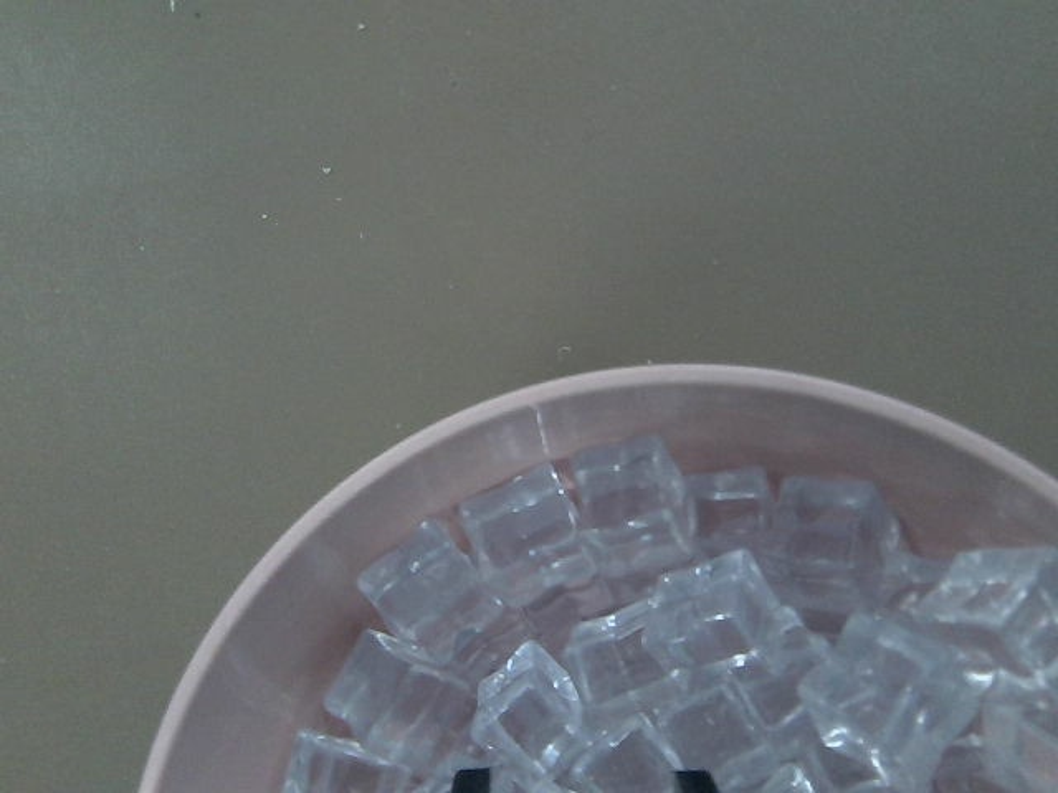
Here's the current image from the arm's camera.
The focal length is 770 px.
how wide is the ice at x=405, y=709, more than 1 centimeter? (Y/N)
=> Y.
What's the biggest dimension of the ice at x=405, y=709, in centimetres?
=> Maybe 3.4 centimeters.
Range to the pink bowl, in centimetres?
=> Approximately 15.3 centimeters.
